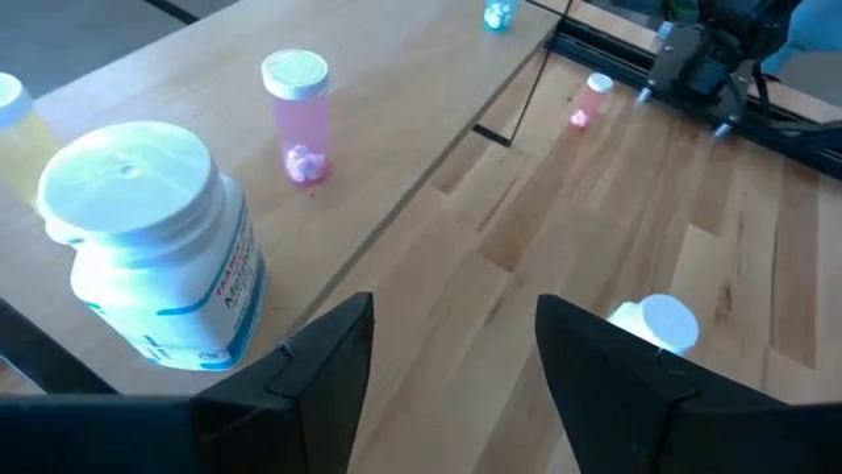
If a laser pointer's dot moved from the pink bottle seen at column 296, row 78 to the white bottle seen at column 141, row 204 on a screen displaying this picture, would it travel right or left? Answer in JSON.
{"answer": "left"}
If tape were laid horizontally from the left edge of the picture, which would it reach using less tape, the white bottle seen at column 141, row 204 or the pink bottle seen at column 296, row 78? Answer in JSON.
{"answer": "the white bottle"}
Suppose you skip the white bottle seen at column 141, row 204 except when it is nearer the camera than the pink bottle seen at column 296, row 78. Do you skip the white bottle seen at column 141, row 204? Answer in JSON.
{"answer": "no"}
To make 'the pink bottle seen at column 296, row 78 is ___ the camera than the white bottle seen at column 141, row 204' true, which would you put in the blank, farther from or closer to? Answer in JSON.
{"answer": "farther from"}
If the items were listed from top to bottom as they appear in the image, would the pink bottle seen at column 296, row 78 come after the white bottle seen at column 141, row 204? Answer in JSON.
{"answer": "no"}
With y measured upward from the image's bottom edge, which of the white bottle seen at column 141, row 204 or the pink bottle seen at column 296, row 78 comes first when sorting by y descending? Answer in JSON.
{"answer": "the pink bottle"}
